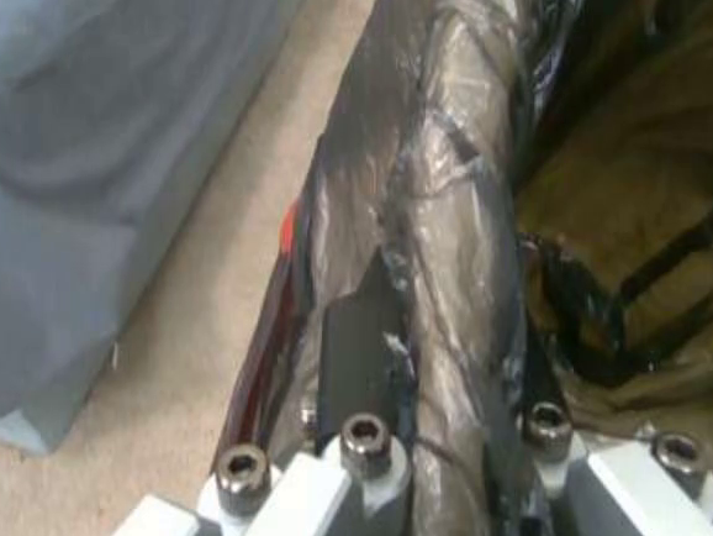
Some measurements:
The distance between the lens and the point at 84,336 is 45 centimetres.
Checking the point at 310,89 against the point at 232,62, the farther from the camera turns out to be the point at 310,89.
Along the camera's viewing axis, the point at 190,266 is 68 centimetres out.
